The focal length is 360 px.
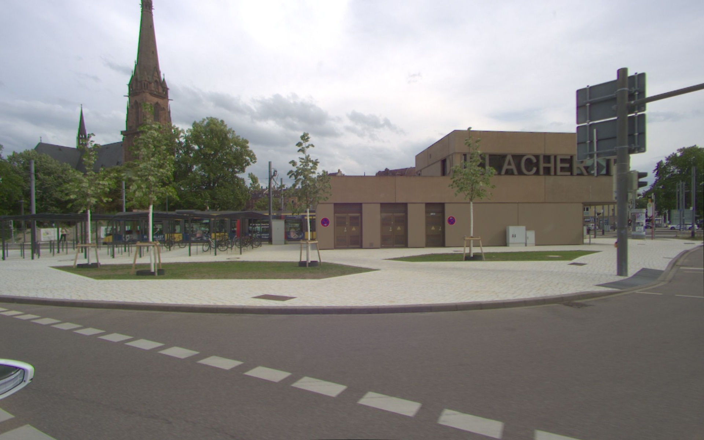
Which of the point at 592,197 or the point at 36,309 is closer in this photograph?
the point at 36,309

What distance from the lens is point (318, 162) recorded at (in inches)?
632

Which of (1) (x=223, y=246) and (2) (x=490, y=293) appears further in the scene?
(1) (x=223, y=246)

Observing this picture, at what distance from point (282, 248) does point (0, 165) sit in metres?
65.5

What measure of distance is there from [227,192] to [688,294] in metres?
62.3

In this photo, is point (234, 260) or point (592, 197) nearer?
point (234, 260)

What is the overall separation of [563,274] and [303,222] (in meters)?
26.7

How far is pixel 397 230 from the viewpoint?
78.1 feet

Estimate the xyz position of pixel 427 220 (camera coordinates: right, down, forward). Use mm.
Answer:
(4994, -378, 24046)

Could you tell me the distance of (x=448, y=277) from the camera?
11.0m

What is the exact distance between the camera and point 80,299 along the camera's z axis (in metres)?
7.51

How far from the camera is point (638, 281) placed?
33.9ft

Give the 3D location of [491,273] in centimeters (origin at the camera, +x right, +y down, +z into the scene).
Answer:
(449, 145, 1162)

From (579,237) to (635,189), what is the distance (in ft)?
51.7

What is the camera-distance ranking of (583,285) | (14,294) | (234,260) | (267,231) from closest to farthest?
1. (14,294)
2. (583,285)
3. (234,260)
4. (267,231)

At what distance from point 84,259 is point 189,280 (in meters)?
13.9

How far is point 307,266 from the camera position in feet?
51.7

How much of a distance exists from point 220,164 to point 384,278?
2296 inches

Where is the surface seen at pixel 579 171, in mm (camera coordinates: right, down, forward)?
(15949, -3711, 25277)

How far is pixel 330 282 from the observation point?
406 inches

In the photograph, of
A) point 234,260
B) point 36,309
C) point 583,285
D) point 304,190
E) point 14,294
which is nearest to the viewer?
point 36,309

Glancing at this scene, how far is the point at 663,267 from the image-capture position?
13.4 m

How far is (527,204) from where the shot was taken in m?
24.5
